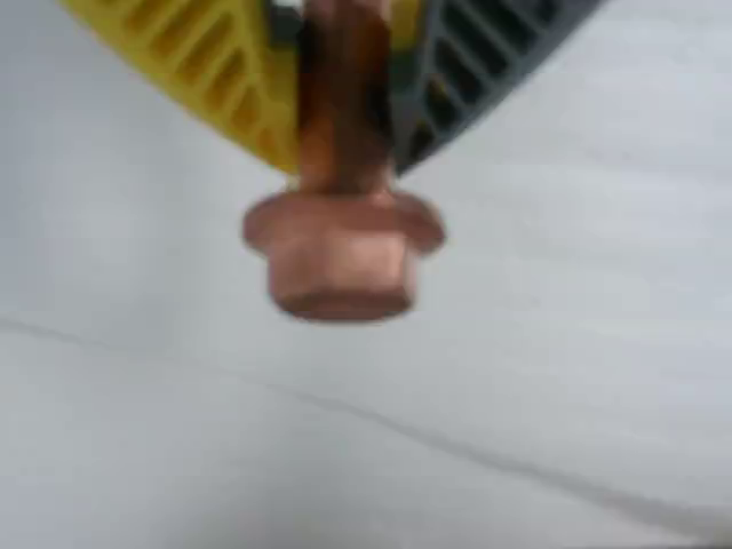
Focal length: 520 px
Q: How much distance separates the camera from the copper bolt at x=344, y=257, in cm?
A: I'd estimate 7.8 cm.
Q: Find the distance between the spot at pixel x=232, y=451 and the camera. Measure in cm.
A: Around 25.3 cm.
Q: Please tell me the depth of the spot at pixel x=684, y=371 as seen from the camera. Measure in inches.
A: Approximately 10.1 in.
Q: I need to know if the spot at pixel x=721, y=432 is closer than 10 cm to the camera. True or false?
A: false
